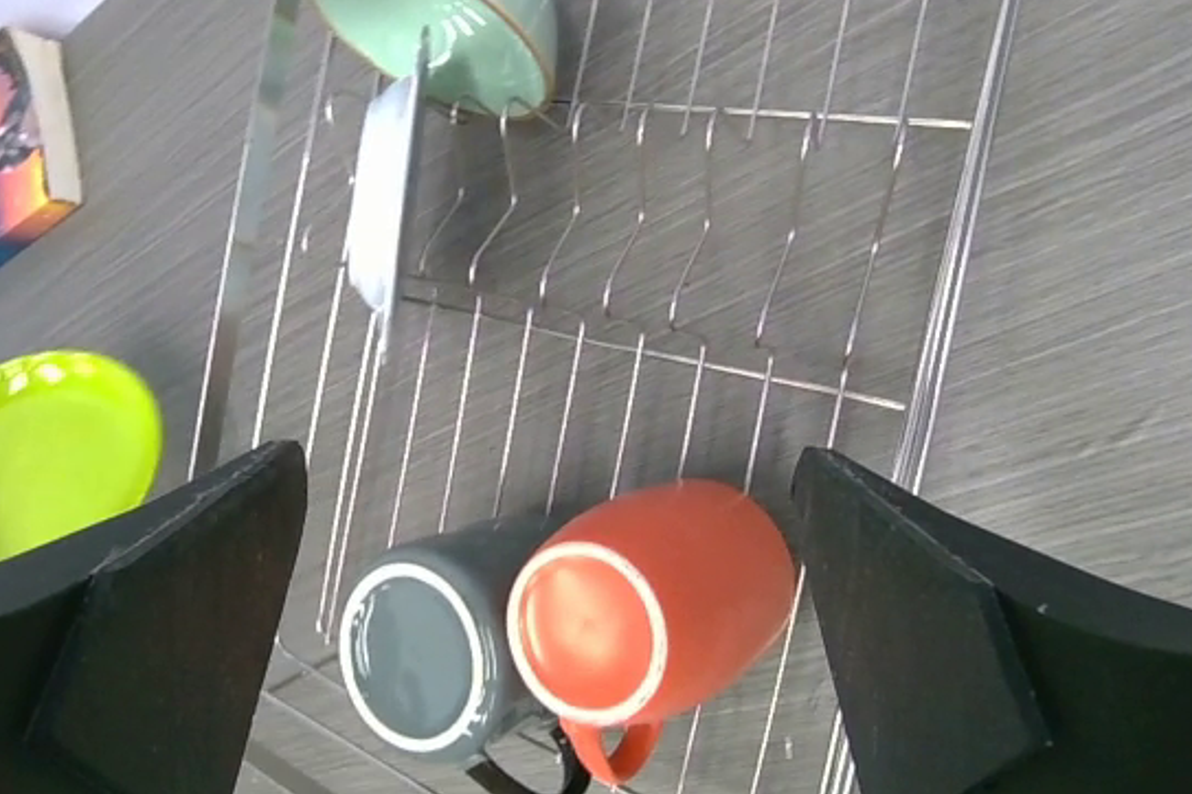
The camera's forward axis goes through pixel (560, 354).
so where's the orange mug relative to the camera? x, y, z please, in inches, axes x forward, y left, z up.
(10.3, -1.0, -3.0)
